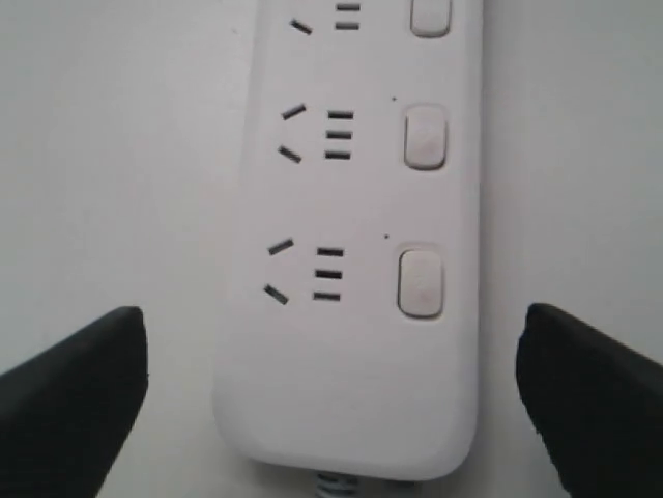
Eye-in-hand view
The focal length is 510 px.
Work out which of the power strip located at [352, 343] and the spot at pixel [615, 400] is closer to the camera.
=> spot at pixel [615, 400]
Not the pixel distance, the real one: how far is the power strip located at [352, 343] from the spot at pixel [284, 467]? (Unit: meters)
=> 0.052
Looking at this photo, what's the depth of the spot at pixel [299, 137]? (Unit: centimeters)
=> 15.2
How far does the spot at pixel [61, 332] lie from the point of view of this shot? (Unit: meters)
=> 0.174
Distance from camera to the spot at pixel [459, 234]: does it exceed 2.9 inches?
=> Yes
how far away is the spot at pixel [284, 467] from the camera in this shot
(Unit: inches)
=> 6.2
